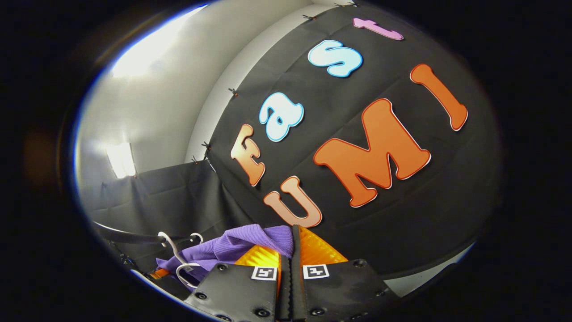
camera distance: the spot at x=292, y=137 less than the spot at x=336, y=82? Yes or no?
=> no
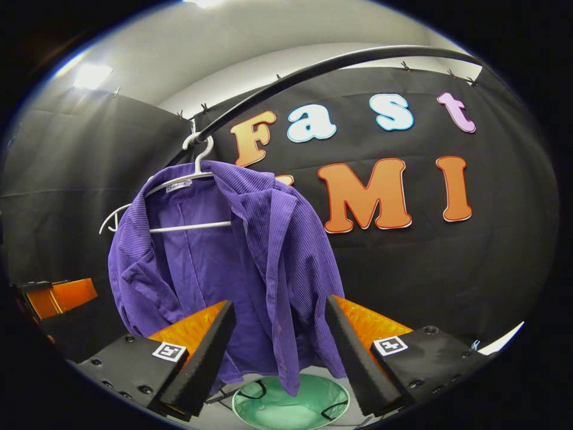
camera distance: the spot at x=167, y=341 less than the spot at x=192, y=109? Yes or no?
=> yes
